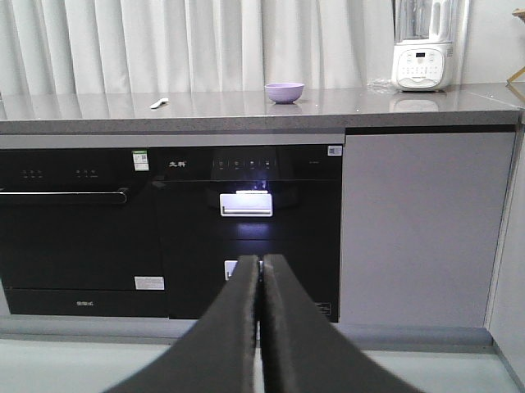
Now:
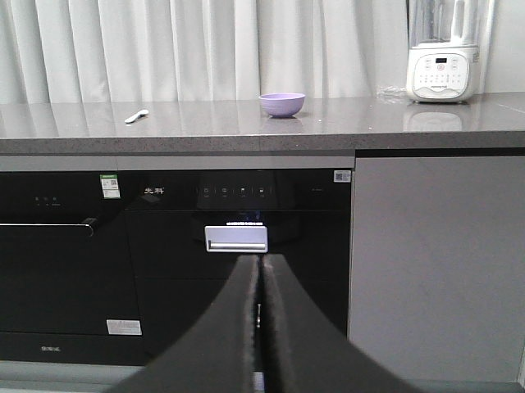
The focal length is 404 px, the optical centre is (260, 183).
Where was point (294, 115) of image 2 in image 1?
[294, 102]
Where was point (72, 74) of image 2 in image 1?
[97, 68]
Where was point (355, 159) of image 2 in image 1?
[345, 136]
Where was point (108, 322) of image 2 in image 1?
[136, 278]
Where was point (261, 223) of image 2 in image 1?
[266, 192]
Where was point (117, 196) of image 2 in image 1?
[146, 168]
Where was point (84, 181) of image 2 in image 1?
[119, 156]
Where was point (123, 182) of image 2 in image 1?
[151, 157]
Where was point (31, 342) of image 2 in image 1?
[67, 298]
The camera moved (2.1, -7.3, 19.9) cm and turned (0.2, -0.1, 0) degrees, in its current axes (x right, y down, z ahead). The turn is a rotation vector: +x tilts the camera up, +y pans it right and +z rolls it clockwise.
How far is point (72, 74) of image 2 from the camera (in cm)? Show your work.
Same point in image 1: (97, 68)
Lens distortion: small
With the camera's turn undone = (97, 68) rotated by (-0.2, 0.1, 0) degrees = (98, 70)
Disparity in x = 98 - 72 = 26 px
Pixels from centre = 98 - 260 = -162 px
Depth = (focal length * move right - pixels from centre * move ahead) / disparity = (404 * 2.1 - (-162) * 19.9) / 26 = (848.4 - (-3223.8)) / 26 = 4072.2 / 26 = 156.6 cm
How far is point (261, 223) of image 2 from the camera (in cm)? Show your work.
Same point in image 1: (266, 192)
Lens distortion: small
With the camera's turn undone = (266, 192) rotated by (-0.2, 0.1, 0) degrees = (267, 193)
Disparity in y = 193 - 223 = -30 px
Pixels from centre = 193 - 183 = 10 px
Depth = (focal length * move down - pixels from centre * move ahead) / disparity = (404 * (-7.3) - 10 * 19.9) / (-30) = (-2949.2 - 199) / (-30) = -3148.2 / (-30) = 104.9 cm
